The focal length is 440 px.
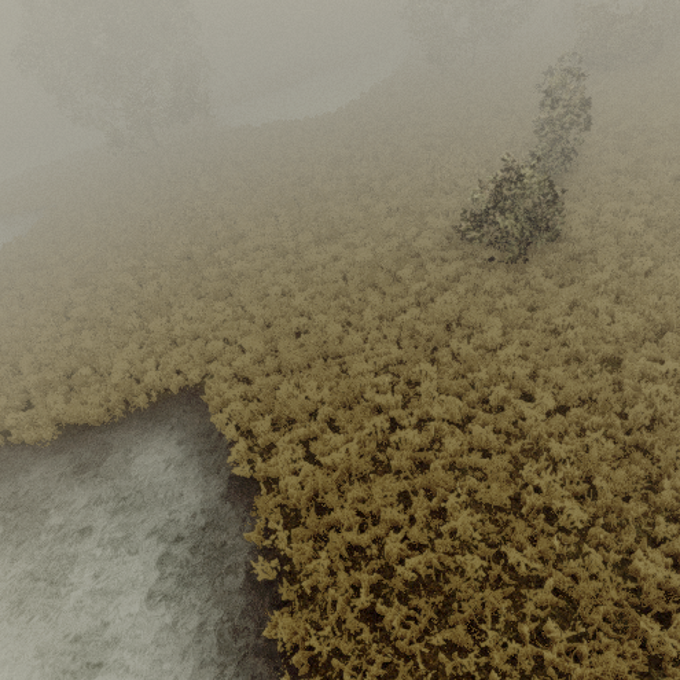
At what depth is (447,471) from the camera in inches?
336

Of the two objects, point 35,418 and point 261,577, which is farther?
point 35,418

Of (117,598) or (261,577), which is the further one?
(117,598)

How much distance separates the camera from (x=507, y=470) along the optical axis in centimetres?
880

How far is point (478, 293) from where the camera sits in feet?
44.8

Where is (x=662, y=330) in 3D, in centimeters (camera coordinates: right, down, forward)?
(798, -18, 1123)

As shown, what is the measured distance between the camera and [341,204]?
22473 mm

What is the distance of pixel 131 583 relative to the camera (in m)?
8.48

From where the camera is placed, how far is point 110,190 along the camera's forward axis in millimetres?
34201

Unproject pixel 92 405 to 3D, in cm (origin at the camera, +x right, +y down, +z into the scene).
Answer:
(-741, 201, 1280)

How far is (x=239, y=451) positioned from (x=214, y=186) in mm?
23685

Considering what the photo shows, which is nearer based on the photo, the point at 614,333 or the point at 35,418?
the point at 614,333

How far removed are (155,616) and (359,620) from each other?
3938 millimetres

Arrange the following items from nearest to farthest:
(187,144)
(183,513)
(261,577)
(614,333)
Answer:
(261,577)
(183,513)
(614,333)
(187,144)

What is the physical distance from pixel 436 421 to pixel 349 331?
4449mm

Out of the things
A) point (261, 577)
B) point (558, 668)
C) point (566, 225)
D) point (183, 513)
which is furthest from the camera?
point (566, 225)

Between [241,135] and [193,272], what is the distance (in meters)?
26.9

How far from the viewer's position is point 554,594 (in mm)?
6866

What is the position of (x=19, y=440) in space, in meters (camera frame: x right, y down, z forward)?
(-9.48, 3.00, 12.49)

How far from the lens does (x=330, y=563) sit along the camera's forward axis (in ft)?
25.9

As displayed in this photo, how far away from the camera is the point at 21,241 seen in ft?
92.1

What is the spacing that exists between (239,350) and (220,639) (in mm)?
8108
